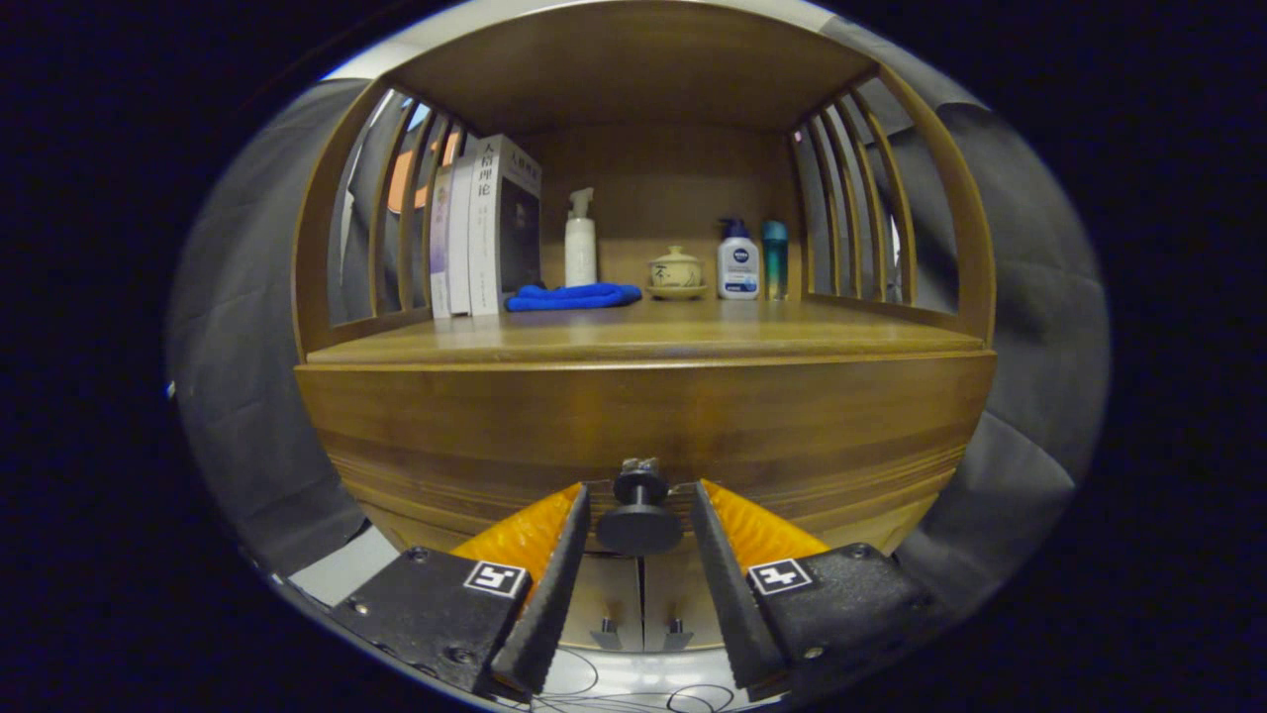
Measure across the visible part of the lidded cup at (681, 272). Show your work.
True size ≈ 7.1 cm
Opposite edges: (649, 272), (703, 272)
Apparent size = 703 - 649 = 54 px
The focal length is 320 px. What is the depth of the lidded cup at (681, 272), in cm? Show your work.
Depth = focal length × true size / apparent size = 320 × 7.1 / 54 = 42.1 cm
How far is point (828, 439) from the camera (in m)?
0.143
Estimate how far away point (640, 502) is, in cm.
11.9
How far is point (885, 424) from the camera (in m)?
0.142
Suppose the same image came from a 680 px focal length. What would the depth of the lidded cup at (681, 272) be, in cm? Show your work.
Depth = focal length × true size / apparent size = 680 × 7.1 / 54 = 89.4 cm
